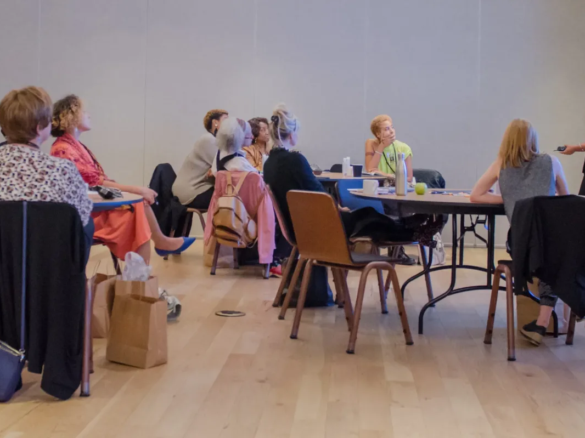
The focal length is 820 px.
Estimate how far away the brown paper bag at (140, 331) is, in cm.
347.1
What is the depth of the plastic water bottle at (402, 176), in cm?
435.5
